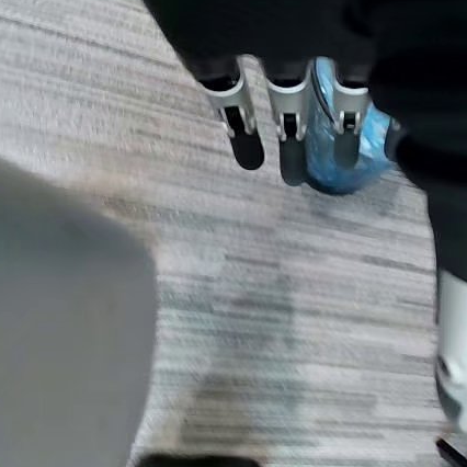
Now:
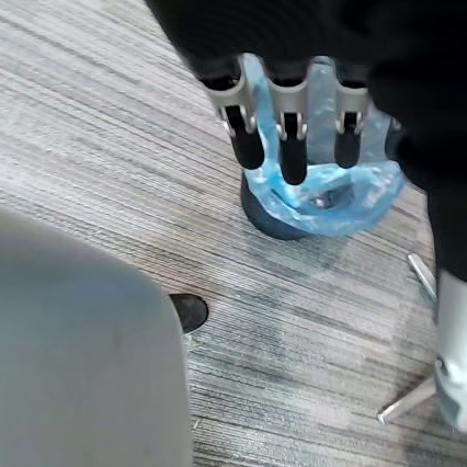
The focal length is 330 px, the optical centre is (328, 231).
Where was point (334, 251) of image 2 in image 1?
[388, 199]
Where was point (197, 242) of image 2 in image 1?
[265, 210]
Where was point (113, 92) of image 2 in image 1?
[156, 80]
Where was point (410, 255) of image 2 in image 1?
hidden
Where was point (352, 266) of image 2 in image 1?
[407, 211]
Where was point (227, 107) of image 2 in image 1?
on the gripper
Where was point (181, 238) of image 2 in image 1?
[249, 208]
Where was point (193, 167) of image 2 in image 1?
hidden
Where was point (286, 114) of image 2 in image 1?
on the gripper
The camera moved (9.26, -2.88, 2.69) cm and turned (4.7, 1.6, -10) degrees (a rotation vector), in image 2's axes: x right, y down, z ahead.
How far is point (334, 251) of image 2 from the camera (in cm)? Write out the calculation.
Same point in image 1: (388, 199)
Lens distortion: small
Corrected for the turn = (388, 199) rotated by (-4.7, -1.6, 10) degrees = (381, 236)
Parallax in x = 381 - 334 = 47 px
Pixels from centre = 381 - 328 = 53 px
Depth = (focal length · move right - pixels from centre · move ahead) / parallax = (330 · 9.26 - 53 · 2.69) / 47 = (3055.8 - 142.57) / 47 = 2913.23 / 47 = 62.0 cm
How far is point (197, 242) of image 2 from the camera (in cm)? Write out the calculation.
Same point in image 1: (265, 210)
Lens distortion: small
Corrected for the turn = (265, 210) rotated by (-4.7, -1.6, 10) degrees = (258, 225)
Parallax in x = 258 - 197 = 61 px
Pixels from centre = 258 - 328 = -70 px
Depth = (focal length · move right - pixels from centre · move ahead) / parallax = (330 · 9.26 - (-70) · 2.69) / 61 = (3055.8 - (-188.3)) / 61 = 3244.1 / 61 = 53.2 cm
